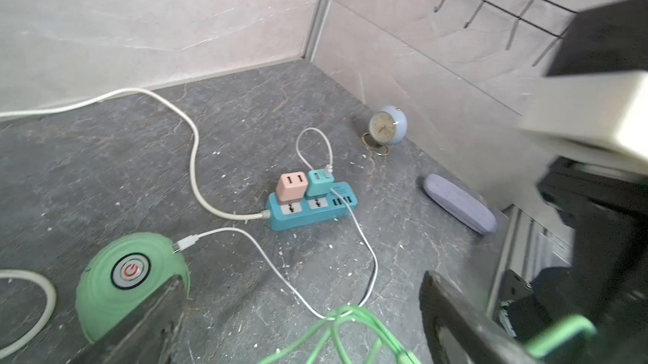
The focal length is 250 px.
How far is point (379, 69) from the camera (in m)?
0.778
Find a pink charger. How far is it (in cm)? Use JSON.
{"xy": [291, 187], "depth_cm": 38.2}
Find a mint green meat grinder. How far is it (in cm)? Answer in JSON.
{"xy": [129, 279], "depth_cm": 21.8}
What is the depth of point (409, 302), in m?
0.392
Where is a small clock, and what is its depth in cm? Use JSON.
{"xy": [387, 124], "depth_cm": 60.0}
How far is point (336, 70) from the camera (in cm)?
88.6
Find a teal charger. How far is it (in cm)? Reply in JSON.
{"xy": [319, 183], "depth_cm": 40.4}
